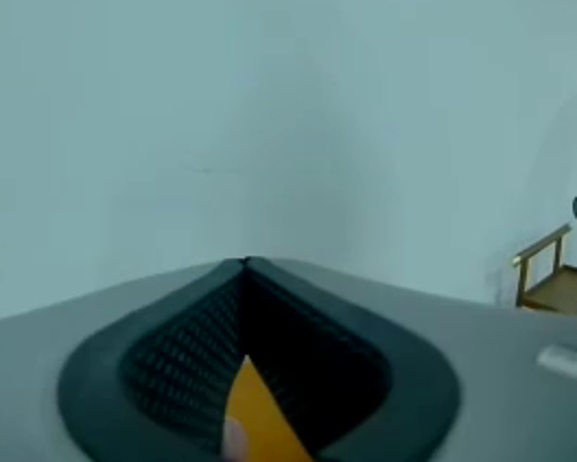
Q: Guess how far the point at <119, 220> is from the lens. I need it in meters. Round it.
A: Around 0.47 meters.
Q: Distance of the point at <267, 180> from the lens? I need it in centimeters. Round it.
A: Around 55 centimeters.
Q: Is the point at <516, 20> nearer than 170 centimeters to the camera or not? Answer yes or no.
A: Yes.
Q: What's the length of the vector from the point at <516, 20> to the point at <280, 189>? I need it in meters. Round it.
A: Around 0.91 meters.
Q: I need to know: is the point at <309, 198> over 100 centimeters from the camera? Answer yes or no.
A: No.
